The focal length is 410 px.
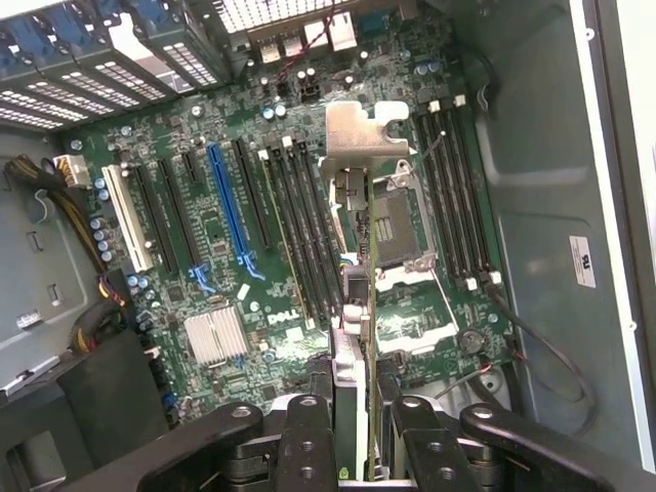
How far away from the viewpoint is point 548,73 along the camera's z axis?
216 millimetres

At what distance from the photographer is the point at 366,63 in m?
0.316

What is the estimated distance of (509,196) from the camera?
0.996ft

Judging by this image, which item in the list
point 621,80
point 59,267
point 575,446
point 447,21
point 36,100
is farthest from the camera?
point 447,21

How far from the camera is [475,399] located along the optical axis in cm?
37.7

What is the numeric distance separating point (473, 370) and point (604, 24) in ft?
0.895

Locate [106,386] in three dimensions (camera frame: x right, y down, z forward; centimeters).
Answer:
(-14.7, 9.0, 26.6)

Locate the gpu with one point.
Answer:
(355,241)

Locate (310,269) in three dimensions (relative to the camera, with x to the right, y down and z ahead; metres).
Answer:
(-0.014, 0.015, 0.335)

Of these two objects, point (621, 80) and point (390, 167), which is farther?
point (390, 167)

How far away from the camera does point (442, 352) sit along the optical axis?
352 mm

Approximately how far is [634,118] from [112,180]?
33.1cm

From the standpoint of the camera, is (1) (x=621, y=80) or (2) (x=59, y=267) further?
(2) (x=59, y=267)

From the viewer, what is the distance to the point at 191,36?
221 millimetres

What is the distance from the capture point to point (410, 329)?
1.139ft

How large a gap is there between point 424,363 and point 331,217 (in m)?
0.152

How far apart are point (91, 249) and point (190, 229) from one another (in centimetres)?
8.0

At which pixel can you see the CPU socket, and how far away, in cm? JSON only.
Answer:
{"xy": [407, 220], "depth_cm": 33.3}

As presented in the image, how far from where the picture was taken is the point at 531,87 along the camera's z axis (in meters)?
0.238
